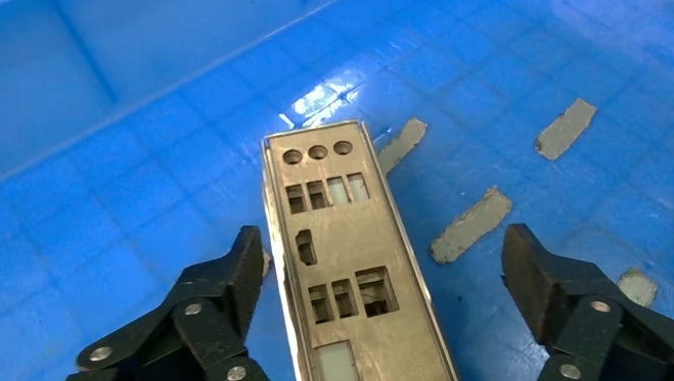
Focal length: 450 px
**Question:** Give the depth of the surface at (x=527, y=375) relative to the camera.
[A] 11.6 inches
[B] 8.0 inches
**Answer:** [B] 8.0 inches

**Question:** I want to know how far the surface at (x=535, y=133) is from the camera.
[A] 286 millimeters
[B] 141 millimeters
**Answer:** [A] 286 millimeters

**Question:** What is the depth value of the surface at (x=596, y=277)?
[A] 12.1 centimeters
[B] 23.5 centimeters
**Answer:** [A] 12.1 centimeters

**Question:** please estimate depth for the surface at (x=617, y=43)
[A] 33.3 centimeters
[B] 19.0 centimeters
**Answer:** [A] 33.3 centimeters

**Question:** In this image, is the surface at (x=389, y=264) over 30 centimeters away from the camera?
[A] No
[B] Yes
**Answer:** [A] No

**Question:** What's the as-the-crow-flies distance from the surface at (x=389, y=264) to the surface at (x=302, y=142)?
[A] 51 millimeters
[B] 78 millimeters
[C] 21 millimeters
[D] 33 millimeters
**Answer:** [B] 78 millimeters

